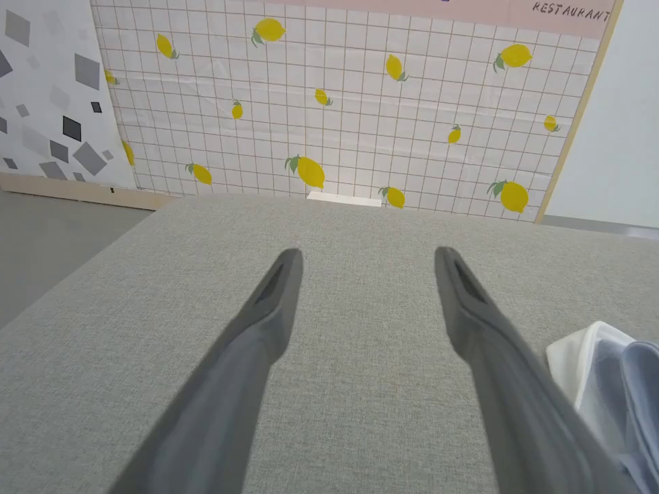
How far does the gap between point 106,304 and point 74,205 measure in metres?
1.18

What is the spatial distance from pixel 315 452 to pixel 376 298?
0.14 m

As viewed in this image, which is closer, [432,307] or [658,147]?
[432,307]

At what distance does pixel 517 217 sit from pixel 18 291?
4.537 ft

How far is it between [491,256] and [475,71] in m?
0.63

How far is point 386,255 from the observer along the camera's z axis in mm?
362

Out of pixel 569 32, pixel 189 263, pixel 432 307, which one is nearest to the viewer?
pixel 432 307

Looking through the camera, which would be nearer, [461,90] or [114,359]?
[114,359]

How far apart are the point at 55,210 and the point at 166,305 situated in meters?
1.23

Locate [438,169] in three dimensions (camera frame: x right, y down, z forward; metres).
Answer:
(0.310, -0.223, 0.921)

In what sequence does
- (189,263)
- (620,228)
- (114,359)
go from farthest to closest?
1. (620,228)
2. (189,263)
3. (114,359)

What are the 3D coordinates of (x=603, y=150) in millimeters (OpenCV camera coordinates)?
(877, -309, 980)

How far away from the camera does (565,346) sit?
239 mm

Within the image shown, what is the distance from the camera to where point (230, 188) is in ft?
3.53

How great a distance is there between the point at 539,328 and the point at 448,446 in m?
0.14

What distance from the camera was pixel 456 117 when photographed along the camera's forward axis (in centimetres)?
83.9

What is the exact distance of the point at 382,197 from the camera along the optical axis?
3.258ft

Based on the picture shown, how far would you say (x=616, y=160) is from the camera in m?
0.99

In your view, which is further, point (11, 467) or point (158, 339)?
point (158, 339)

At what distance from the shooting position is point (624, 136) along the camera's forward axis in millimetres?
945

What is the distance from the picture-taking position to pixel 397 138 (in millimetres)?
895

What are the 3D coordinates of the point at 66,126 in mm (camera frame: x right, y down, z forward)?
(-814, -374, 1054)

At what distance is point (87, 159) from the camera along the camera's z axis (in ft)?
3.64
